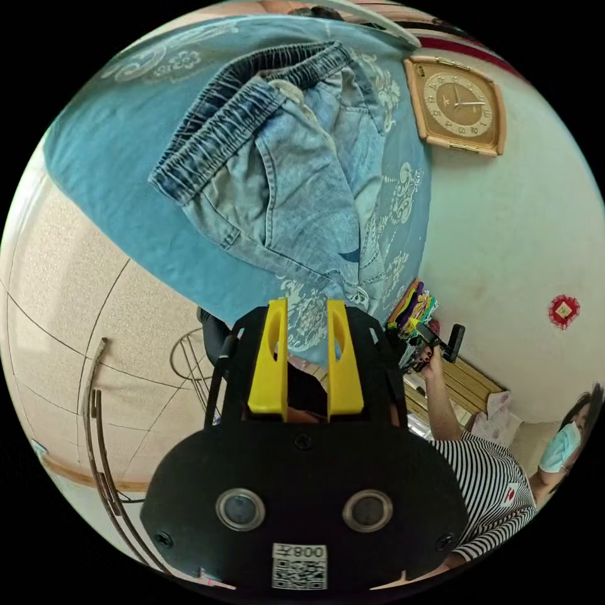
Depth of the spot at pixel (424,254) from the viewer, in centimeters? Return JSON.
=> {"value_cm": 111.0}
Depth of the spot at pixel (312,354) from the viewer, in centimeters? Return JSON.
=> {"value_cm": 61.5}
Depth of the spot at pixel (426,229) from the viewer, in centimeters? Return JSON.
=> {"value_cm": 92.7}
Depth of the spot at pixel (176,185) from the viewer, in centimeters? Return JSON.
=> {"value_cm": 14.7}
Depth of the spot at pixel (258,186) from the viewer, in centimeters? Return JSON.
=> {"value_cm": 22.4}
